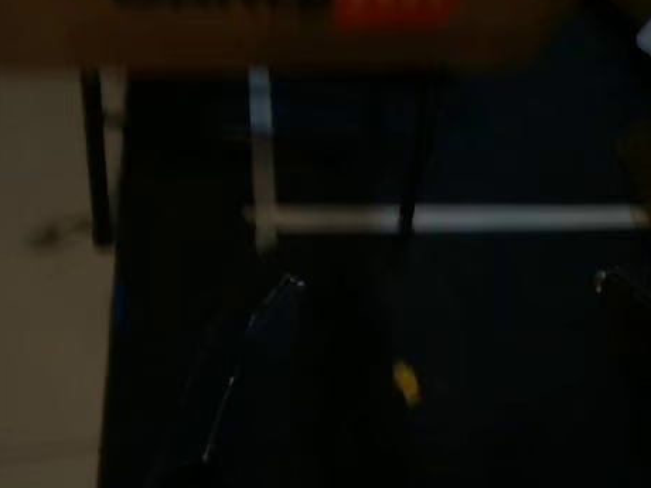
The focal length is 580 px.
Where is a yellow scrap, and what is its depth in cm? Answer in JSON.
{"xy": [404, 382], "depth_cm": 75.3}
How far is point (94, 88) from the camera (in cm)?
83.2
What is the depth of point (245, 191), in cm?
81.0
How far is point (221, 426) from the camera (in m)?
0.071
